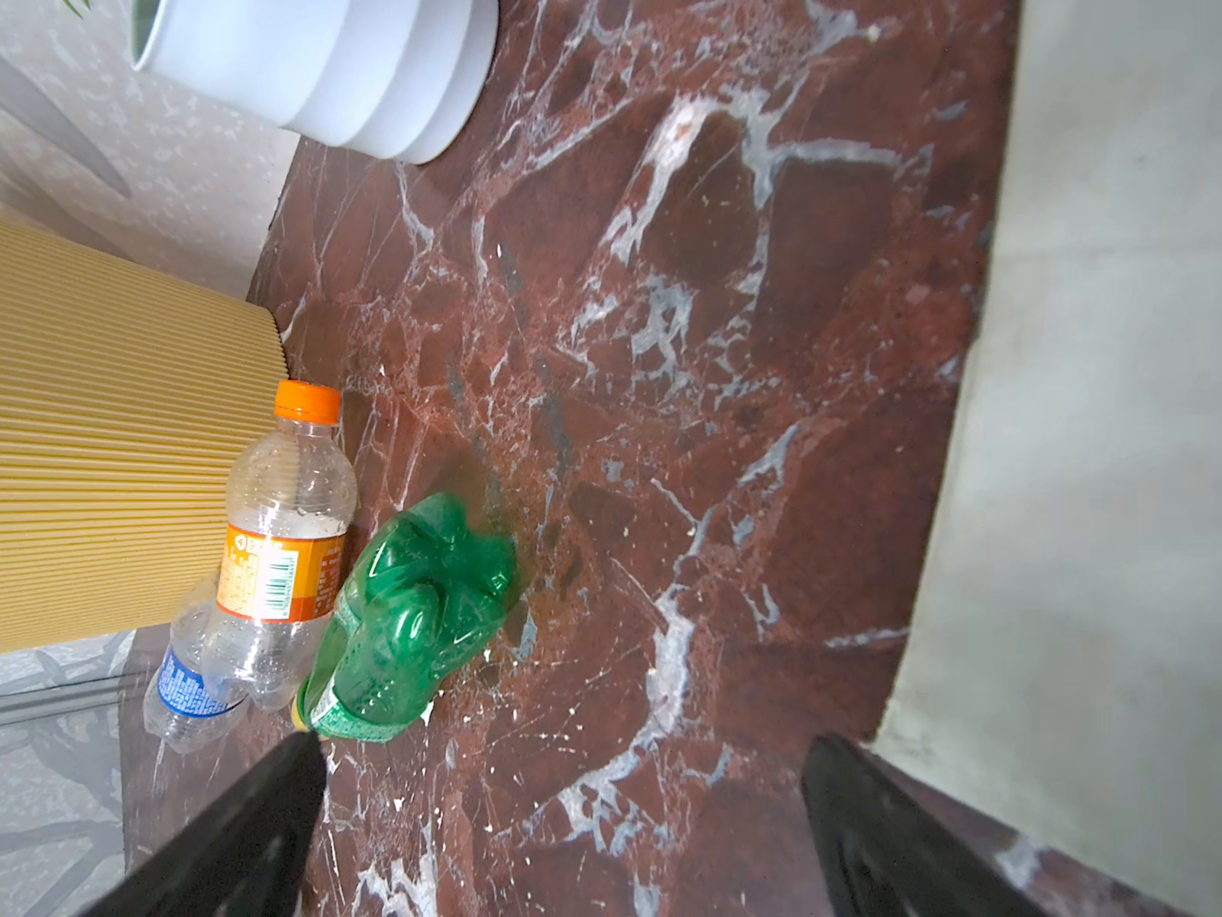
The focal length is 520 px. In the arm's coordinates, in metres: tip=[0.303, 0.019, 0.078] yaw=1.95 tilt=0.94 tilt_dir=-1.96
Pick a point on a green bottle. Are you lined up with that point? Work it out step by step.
Green bottle: pixel (425, 597)
Going straight down, the gripper lands at: (724, 681)
Error right in the picture ≈ -0.080 m
Error up in the picture ≈ 0.019 m
Picture right, in the arm's axes = (cos(yaw), sin(yaw)) = (cos(1.95), sin(1.95)) = (-0.370, 0.929)
Picture up, in the arm's axes = (-sin(yaw), cos(yaw)) = (-0.929, -0.370)
Move = error right × picture right + error up × picture up = -0.080 × (-0.370, 0.929) + 0.019 × (-0.929, -0.370) = (0.012, -0.081) m
Target = tip + move = (0.303, 0.019) + (0.012, -0.081) = (0.315, -0.062) m
Distance to move = √(0.012² + (-0.081)²) = 0.082 m
Lined up (within 0.02 m)? 0.082 ≥ 0.02, so no
